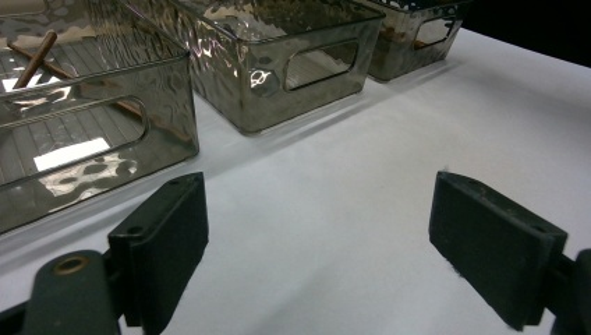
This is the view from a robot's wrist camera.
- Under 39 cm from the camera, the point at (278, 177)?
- Yep.
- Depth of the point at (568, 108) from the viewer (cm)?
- ~34.4 cm.
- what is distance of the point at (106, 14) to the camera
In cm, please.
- ~27.8 cm.
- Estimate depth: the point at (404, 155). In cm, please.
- ~24.9 cm.
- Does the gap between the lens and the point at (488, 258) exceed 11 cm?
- Nope.
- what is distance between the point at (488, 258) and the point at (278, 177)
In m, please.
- ~0.153 m.
